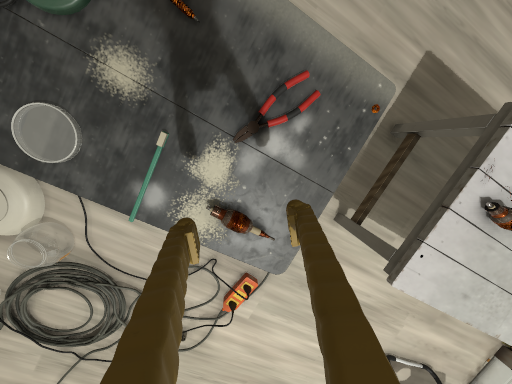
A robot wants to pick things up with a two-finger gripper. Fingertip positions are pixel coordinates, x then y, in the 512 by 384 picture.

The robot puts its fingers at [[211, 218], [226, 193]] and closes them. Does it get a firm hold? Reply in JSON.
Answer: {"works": false, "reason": "off_balance"}

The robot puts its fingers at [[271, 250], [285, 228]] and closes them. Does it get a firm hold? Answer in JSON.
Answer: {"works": false, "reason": "misses"}

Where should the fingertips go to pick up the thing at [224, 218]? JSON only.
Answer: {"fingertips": [[235, 233], [249, 209]]}

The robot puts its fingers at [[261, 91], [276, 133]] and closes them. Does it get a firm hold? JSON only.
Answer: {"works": true}

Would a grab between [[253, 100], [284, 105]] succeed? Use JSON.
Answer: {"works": true}

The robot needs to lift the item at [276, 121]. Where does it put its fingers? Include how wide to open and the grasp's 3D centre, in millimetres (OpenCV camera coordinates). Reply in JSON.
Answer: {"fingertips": [[271, 85], [285, 127]], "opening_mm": 78, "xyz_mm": [42, -158, 379]}

